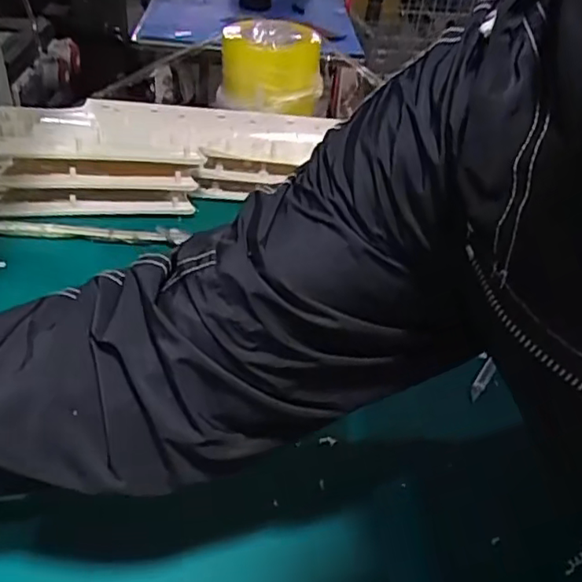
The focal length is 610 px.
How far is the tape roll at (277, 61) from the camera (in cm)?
84.3
